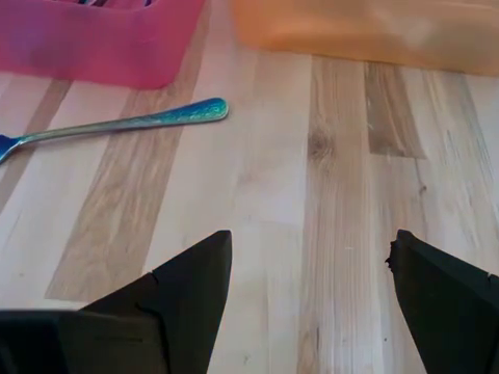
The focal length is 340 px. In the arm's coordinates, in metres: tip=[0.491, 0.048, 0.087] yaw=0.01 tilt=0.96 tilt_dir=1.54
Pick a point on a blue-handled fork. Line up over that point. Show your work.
Blue-handled fork: pixel (89, 129)
Spot straight below the gripper: (290, 312)
Gap right in the image: about -0.134 m
Gap up in the image: about 0.113 m
Image right, in the arm's axes = (cos(yaw), sin(yaw)) = (cos(0.01), sin(0.01)) = (1.000, 0.010)
Image up, in the arm's axes = (-sin(yaw), cos(yaw)) = (-0.010, 1.000)
Move = gap right * image right + gap up * image up = -0.134 * (1.000, 0.010) + 0.113 * (-0.010, 1.000) = (-0.135, 0.112) m
Target = tip + move = (0.491, 0.048) + (-0.135, 0.112) = (0.356, 0.160) m
Distance to move = sqrt((-0.135)^2 + 0.112^2) = 0.175 m
Lined up already (within 0.02 m)? 0.175 >= 0.02, so no
